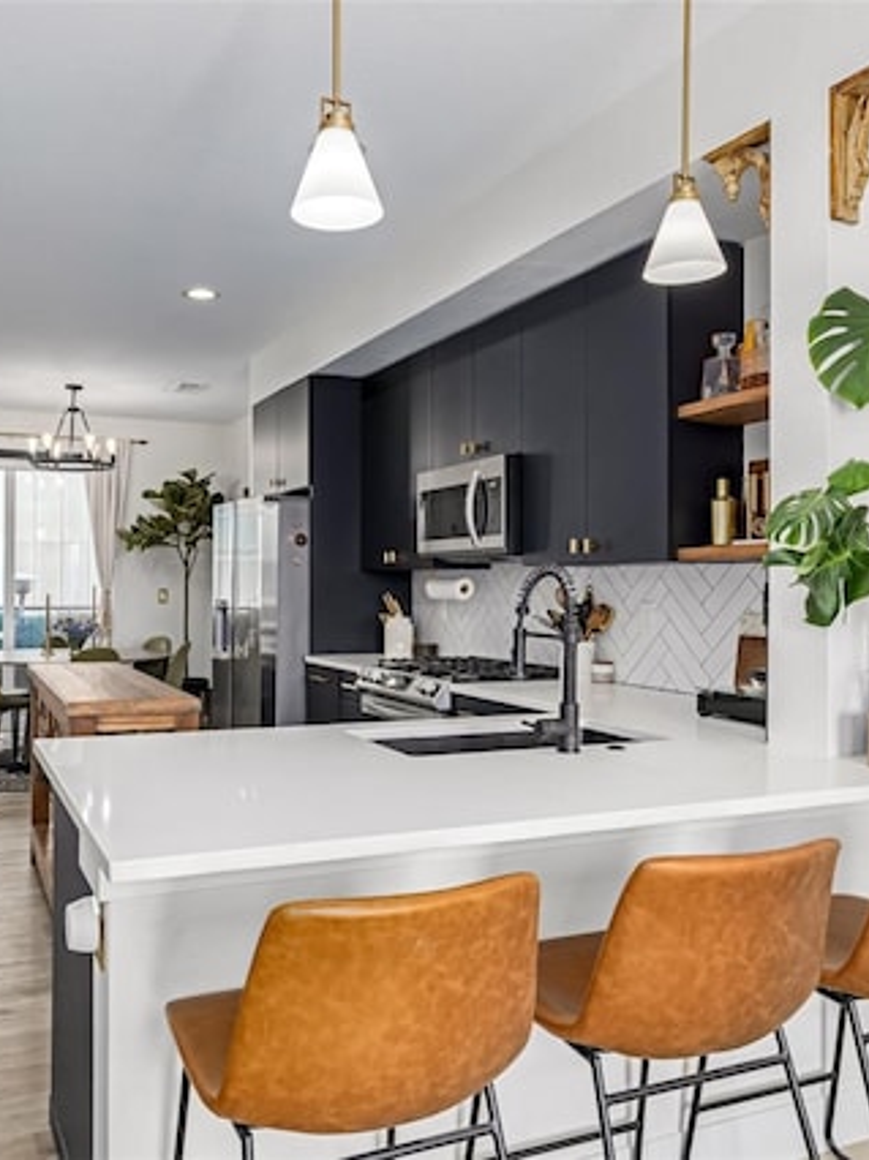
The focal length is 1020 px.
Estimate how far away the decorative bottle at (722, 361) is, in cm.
290.8
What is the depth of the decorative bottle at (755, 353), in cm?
271.5
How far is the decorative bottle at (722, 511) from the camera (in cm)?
295.9
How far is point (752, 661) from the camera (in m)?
3.016
